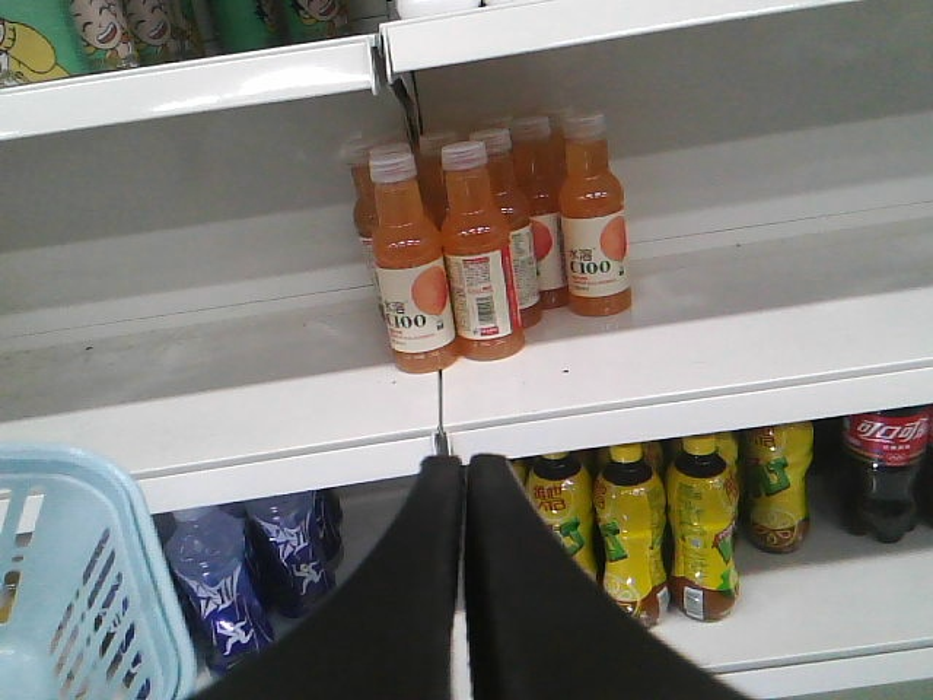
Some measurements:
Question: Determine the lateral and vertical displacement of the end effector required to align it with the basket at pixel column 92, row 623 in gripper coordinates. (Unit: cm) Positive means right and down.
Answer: (-19, 21)

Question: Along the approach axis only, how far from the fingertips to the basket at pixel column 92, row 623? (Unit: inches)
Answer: 8

